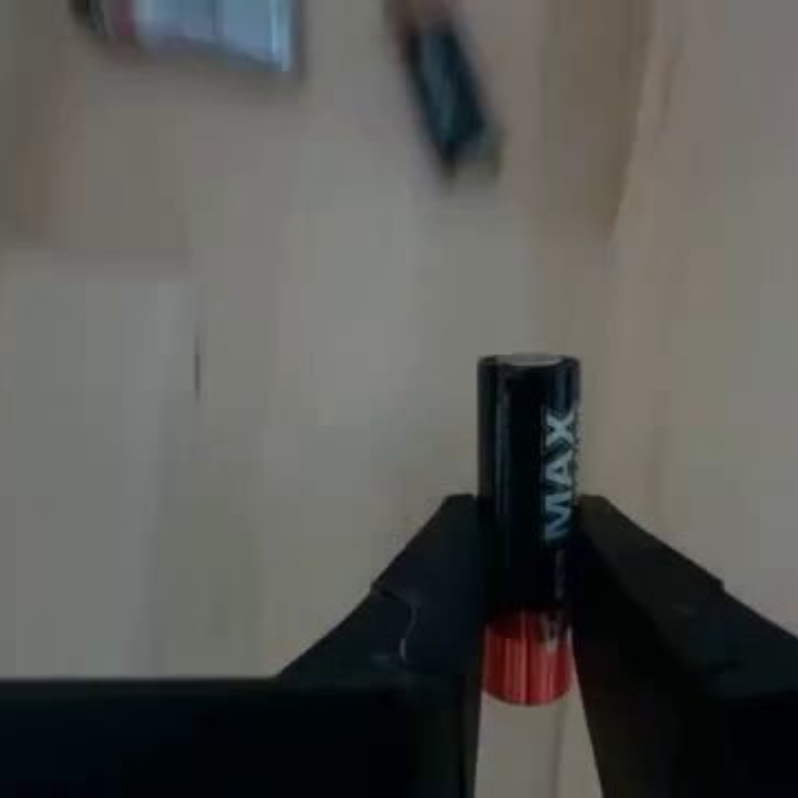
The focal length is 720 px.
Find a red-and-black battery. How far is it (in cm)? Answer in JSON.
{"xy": [526, 490], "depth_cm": 9.1}
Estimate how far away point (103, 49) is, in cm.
15.9
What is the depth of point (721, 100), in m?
0.165
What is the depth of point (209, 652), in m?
0.149
